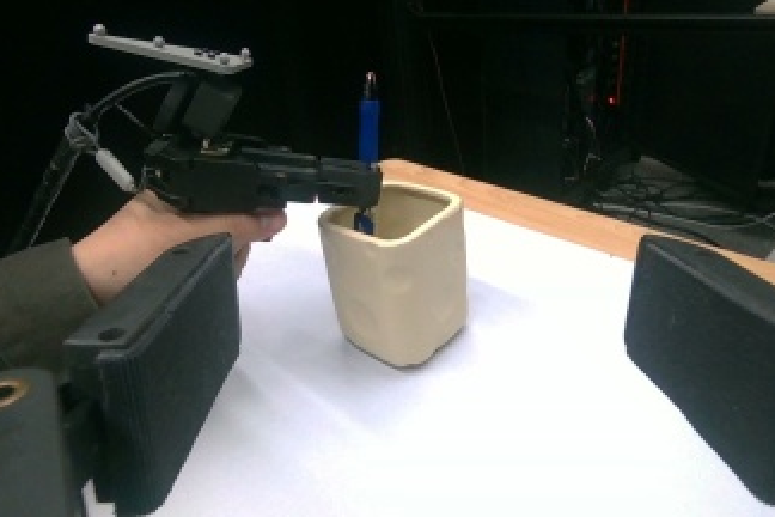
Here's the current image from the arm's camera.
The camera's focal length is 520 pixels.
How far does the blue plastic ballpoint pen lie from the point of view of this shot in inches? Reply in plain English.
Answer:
Depth: 12.5 inches.
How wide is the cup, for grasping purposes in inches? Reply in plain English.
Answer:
3.8 inches, roughly.
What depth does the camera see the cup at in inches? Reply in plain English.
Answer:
Roughly 12.7 inches from the viewpoint.
